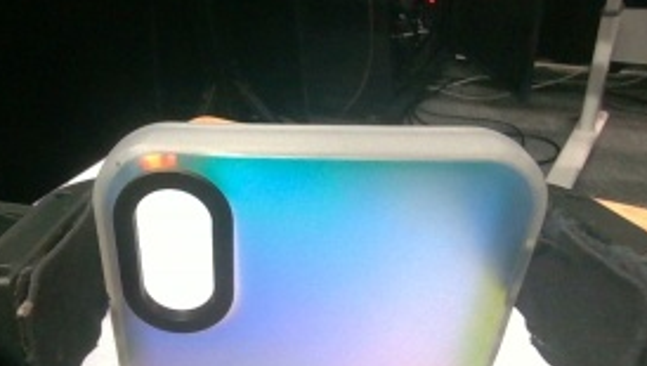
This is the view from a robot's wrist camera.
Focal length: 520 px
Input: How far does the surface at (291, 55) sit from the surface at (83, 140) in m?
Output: About 0.66 meters apart.
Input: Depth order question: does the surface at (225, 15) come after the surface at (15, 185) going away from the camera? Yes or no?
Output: Yes
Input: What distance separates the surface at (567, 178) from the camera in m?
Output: Depth: 1.52 meters.
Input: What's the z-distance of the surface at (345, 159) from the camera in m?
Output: About 0.07 meters from the camera.
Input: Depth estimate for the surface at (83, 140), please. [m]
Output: Maybe 1.28 meters.
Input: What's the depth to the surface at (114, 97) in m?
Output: Estimated at 1.35 meters.
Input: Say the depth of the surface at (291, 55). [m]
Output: 1.57 meters, roughly.
